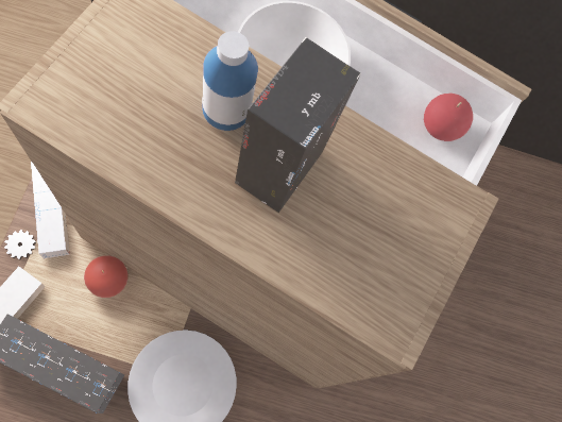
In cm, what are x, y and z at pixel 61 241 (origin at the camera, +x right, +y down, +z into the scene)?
(-39.8, 5.6, 107.0)

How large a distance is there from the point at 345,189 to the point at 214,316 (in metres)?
0.449

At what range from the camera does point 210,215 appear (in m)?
0.647

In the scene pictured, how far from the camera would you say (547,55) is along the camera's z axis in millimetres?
1018

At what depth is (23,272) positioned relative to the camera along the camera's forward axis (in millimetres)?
1051

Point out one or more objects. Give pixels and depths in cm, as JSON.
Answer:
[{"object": "block", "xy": [7, 301], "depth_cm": 103.2}, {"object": "gear", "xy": [23, 248], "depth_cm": 108.6}, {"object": "box", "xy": [53, 364], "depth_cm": 97.3}]

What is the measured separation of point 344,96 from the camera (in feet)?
1.712

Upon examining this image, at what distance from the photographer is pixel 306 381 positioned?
42.22 inches

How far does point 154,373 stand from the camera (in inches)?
41.37

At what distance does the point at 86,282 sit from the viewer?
3.408 feet

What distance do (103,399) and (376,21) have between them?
72.1cm

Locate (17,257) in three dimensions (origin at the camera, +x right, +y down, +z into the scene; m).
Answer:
(-0.481, 0.085, 1.079)

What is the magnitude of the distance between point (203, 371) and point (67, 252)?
0.331m

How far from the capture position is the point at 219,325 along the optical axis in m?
1.089

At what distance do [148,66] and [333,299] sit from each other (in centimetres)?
34.3
